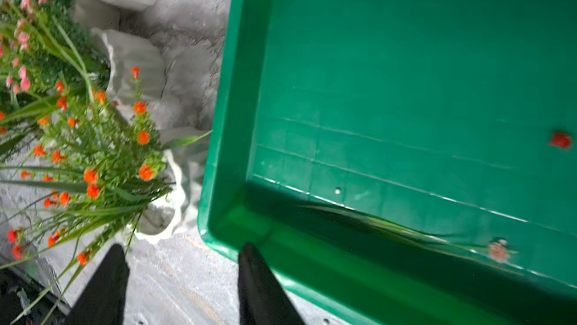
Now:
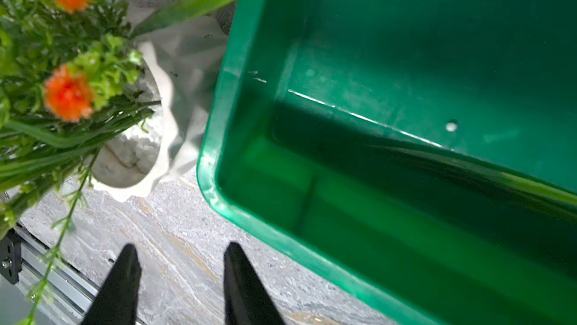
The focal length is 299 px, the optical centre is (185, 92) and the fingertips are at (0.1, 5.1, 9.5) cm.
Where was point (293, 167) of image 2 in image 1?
[258, 223]
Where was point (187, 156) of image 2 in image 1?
[191, 213]
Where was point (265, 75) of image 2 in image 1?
[238, 166]
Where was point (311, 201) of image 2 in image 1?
[269, 242]
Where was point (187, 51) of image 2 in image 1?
[190, 153]
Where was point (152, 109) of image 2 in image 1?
[171, 187]
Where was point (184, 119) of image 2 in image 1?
[188, 191]
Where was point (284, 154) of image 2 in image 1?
[253, 215]
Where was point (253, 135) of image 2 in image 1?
[234, 203]
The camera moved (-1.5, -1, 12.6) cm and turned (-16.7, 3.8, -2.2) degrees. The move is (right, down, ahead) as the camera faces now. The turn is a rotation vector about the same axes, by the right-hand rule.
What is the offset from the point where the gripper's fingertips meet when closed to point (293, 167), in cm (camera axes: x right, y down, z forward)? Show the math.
Same point in image 1: (258, 223)
Lens distortion: small
Without the rotation = (258, 223) rotated by (16.7, -3.8, 2.2) degrees = (229, 130)
Shift in x = 229 - 293 = -64 px
Pixels from centre = 229 - 185 = 44 px
Depth = (focal length · move right - pixels from centre · move ahead) / shift = (299 · (-1.5) - 44 · 12.6) / (-64) = (-448.5 - 554.4) / (-64) = -1002.9 / (-64) = 15.7 cm
Right of the camera ≈ 5.7 cm
Down from the camera ≈ 3.6 cm
From the fingertips = (right, down, depth) - fingertips = (5.7, 3.6, 15.7) - (0.1, 5.1, 9.5) = (5.6, -1.5, 6.2) cm
If I closed now, would that point be between the fingertips? no
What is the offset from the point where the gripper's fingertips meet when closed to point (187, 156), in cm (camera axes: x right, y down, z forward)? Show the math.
Same point in image 1: (191, 213)
Lens distortion: small, but non-square pixels can throw off triangulation
Depth ≈ 14.5 cm
Right of the camera ≈ 0.1 cm
Down from the camera ≈ 2.9 cm
From the fingertips = (right, down, depth) - fingertips = (0.1, 2.9, 14.5) - (0.1, 5.1, 9.5) = (0.0, -2.2, 5.0) cm
If I closed now, would that point be between the fingertips? no
